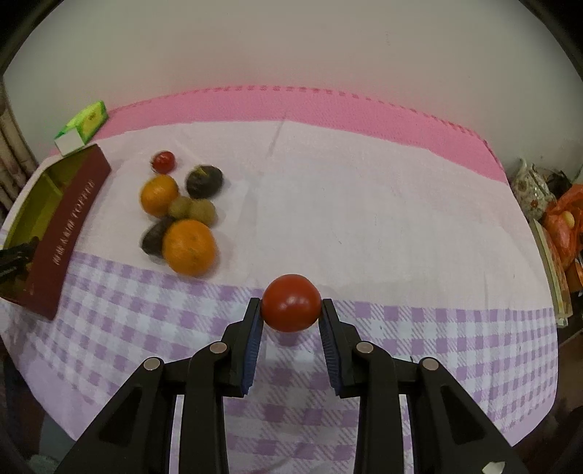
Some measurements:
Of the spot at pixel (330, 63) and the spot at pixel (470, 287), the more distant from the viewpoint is the spot at pixel (330, 63).
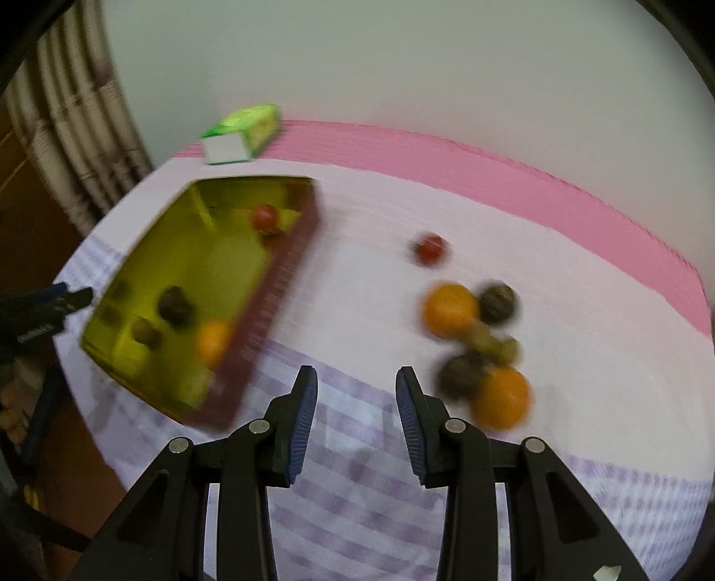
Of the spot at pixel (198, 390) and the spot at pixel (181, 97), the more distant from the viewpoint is the spot at pixel (181, 97).
